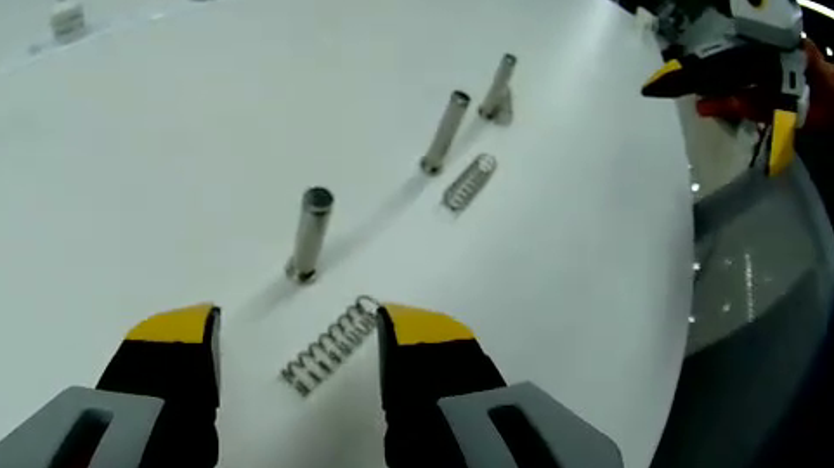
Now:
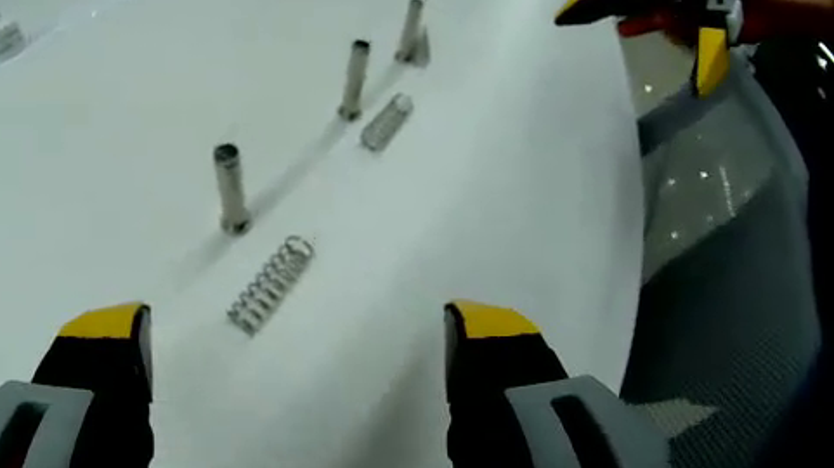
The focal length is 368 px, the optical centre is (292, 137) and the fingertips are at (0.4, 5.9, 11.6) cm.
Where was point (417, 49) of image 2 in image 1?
[501, 107]
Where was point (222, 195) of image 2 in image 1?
[299, 240]
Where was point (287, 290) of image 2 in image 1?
[352, 354]
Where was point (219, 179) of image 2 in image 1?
[301, 224]
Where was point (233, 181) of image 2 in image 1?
[318, 229]
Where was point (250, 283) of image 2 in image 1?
[312, 343]
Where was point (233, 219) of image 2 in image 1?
[301, 267]
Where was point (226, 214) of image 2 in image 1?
[295, 260]
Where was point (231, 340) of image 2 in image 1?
[283, 400]
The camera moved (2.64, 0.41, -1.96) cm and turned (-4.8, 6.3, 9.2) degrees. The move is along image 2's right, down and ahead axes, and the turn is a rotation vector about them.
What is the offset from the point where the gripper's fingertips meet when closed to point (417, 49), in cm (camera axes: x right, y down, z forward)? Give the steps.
In image 1: (501, 107)
Lens distortion: too large to triangulate
Depth ≈ 31.2 cm
Right of the camera ≈ 11.3 cm
Down from the camera ≈ -7.9 cm
From the fingertips = (right, down, depth) - fingertips = (11.3, -7.9, 31.2) - (0.4, 5.9, 11.6) = (10.9, -13.8, 19.6) cm
Would closing now pinch that exact spot? no
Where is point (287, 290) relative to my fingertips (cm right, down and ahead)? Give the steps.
In image 1: (352, 354)
Lens distortion: too large to triangulate
Depth ≈ 17.1 cm
Right of the camera ≈ -0.2 cm
Down from the camera ≈ 7.6 cm
From the fingertips = (right, down, depth) - fingertips = (-0.2, 7.6, 17.1) - (0.4, 5.9, 11.6) = (-0.6, 1.7, 5.5) cm
Would closing now pinch that exact spot? no
